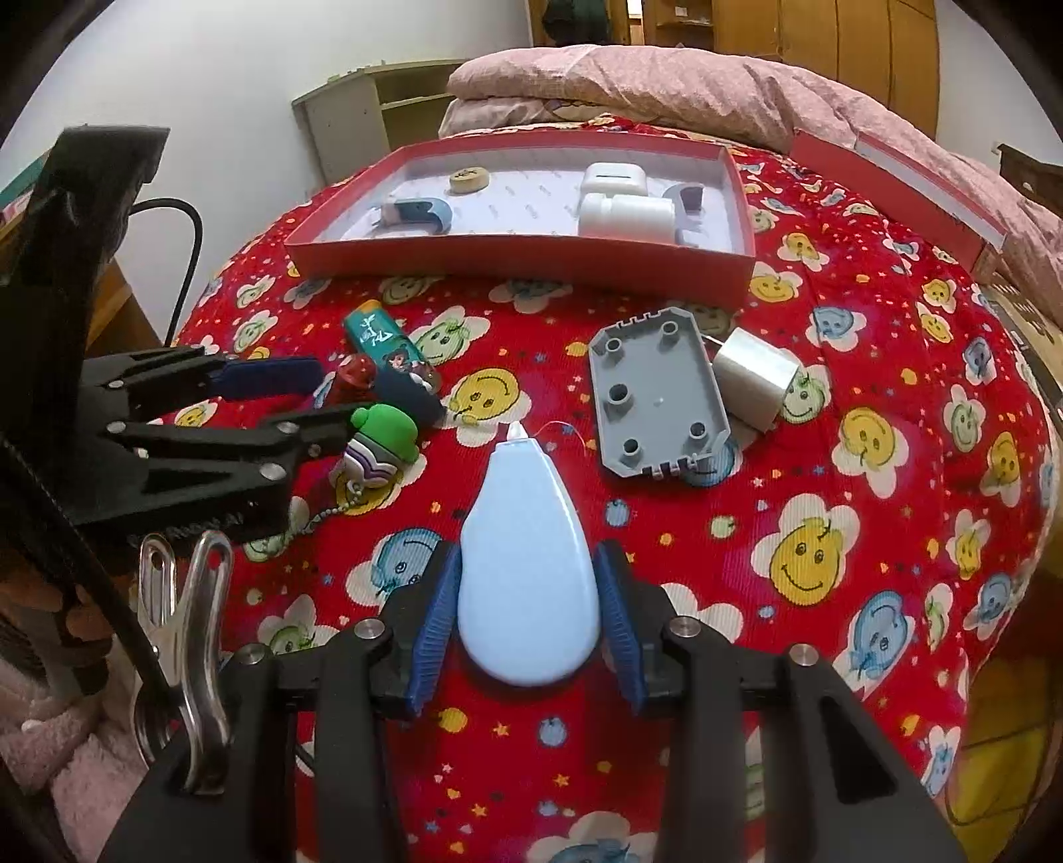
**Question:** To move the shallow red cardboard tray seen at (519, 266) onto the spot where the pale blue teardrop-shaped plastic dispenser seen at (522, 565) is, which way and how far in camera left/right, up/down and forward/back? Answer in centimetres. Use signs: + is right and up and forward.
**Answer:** [0.4, -12.2, -7.6]

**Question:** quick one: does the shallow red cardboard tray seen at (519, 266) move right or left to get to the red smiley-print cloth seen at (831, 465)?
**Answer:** right

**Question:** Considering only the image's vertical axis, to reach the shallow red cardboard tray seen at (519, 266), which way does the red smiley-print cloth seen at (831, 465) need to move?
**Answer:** up

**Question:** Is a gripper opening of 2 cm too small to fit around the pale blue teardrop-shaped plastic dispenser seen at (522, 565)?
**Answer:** Yep

